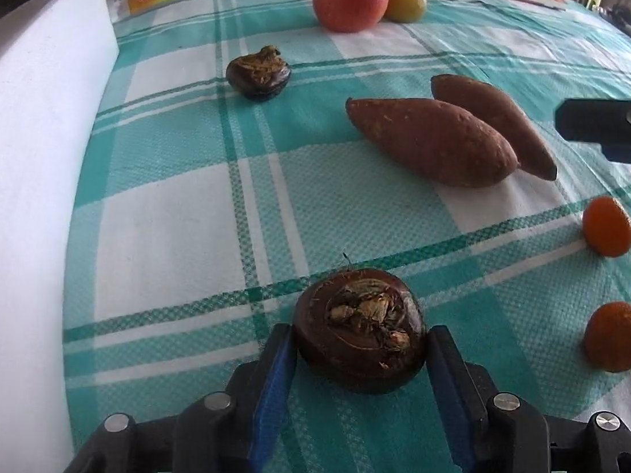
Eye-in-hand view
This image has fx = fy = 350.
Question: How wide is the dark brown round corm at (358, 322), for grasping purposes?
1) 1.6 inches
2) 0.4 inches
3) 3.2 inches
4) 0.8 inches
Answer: 1

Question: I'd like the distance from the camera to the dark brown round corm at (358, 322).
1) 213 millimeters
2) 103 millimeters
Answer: 2

